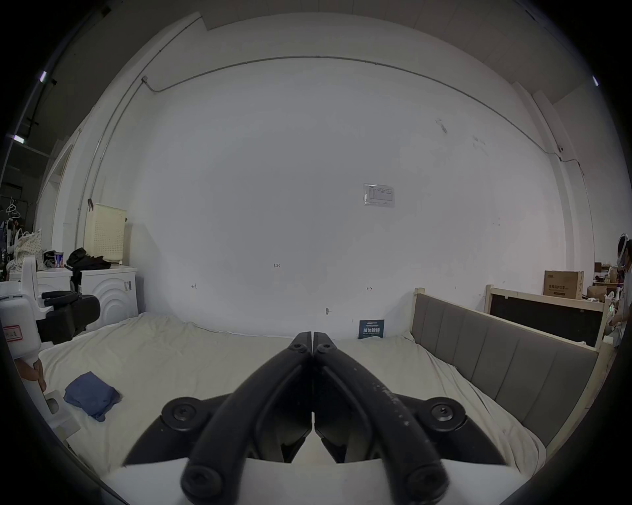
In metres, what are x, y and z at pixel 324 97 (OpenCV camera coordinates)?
(0.070, -1.348, 1.246)

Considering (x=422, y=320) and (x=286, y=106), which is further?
(x=286, y=106)

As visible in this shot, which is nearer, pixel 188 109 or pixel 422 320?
pixel 422 320

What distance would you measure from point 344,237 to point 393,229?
35.4cm

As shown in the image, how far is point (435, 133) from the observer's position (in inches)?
49.31

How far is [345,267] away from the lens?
120.8cm

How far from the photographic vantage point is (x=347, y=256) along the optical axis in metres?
1.210

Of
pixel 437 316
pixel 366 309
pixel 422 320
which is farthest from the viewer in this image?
pixel 366 309

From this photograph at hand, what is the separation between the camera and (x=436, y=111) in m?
1.264

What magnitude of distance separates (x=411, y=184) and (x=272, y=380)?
149.4 cm

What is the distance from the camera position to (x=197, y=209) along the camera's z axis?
121.6cm

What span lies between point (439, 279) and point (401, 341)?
56.1 cm

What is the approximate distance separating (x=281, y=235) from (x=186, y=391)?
3.329 ft

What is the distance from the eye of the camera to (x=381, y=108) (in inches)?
49.27

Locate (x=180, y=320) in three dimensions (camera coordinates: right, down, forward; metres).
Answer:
(-1.008, 0.499, 1.098)

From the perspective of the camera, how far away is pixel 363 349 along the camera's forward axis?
3.205ft

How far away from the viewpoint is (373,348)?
0.969 meters

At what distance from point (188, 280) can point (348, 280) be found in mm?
1184

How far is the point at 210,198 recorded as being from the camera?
121.9cm

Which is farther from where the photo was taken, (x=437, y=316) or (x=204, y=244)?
(x=204, y=244)

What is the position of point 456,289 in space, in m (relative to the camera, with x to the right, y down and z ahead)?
(1.113, 0.292, 1.203)

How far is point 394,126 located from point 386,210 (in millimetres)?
789

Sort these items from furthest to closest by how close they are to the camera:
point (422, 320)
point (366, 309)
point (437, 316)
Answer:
1. point (366, 309)
2. point (422, 320)
3. point (437, 316)
